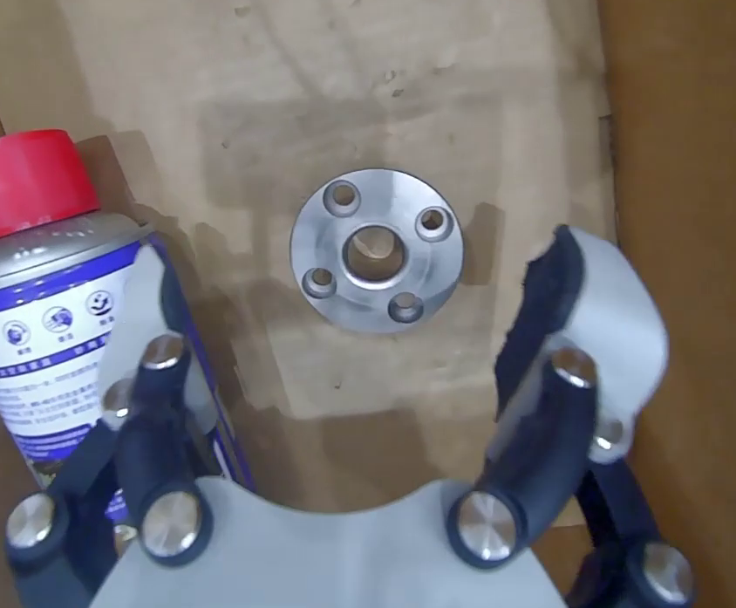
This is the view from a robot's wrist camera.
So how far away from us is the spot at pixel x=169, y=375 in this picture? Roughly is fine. 3 inches
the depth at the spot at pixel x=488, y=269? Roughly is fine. 6 inches
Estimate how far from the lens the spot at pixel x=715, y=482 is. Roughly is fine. 5 inches
